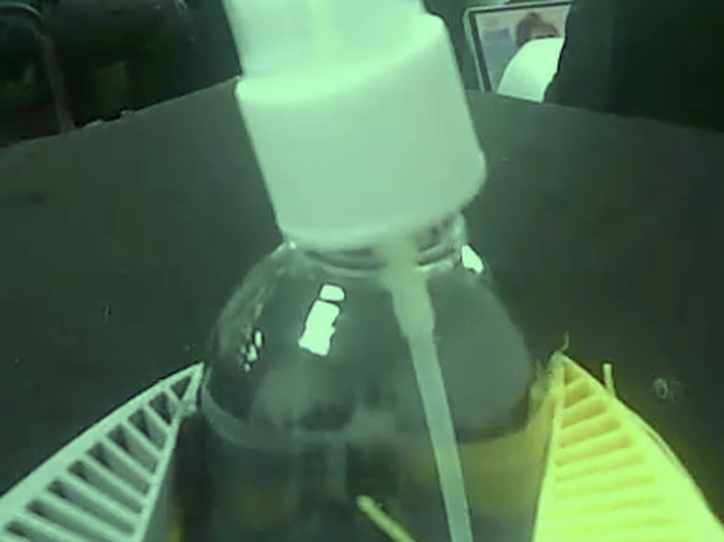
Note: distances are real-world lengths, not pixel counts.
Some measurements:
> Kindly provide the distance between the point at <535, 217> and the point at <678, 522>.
25.9 cm
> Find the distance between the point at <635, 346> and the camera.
26.8 cm
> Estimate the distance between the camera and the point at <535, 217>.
34.7 cm
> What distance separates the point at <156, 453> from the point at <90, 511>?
1.2 cm
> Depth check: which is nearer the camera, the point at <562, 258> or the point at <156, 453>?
the point at <156, 453>
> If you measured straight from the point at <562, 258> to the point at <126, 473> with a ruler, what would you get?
24.2 cm
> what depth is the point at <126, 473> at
9.9 cm
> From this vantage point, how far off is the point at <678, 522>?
9.5 cm
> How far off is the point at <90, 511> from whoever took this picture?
9.4 cm
